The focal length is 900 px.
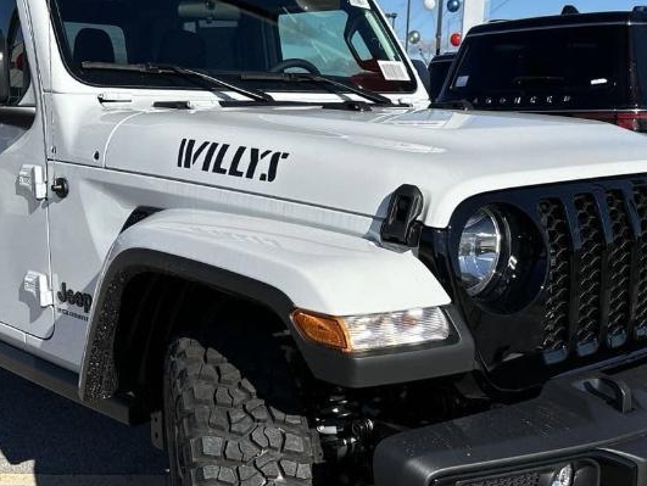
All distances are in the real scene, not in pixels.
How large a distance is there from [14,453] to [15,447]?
0.23 feet

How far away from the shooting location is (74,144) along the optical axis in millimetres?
2824

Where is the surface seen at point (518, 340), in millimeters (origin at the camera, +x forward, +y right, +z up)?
(2119, 462, -232)

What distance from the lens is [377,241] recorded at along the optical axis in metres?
2.04

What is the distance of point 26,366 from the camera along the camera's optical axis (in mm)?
3075

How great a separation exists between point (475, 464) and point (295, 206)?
2.51ft

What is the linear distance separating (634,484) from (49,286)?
193 cm

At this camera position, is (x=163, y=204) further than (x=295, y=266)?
Yes

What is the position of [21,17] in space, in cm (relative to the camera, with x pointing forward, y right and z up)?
(305, -100, 75)

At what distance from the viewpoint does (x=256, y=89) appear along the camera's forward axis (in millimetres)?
3204

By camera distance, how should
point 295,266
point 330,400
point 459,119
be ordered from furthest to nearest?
point 459,119 → point 330,400 → point 295,266

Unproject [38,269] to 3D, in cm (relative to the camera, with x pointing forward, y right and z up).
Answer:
(303, -96, -9)

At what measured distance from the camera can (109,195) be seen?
272 cm

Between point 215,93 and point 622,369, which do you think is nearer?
point 622,369

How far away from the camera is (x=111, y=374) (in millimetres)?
2586

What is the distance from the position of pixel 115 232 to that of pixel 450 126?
1039 mm

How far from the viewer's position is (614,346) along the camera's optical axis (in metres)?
2.37

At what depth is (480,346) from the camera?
2055 mm

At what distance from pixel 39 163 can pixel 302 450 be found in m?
1.43

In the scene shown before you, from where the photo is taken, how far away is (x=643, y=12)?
646 cm

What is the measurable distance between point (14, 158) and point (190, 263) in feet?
4.04

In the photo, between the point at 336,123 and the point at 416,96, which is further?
the point at 416,96

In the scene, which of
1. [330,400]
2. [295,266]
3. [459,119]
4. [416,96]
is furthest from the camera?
[416,96]
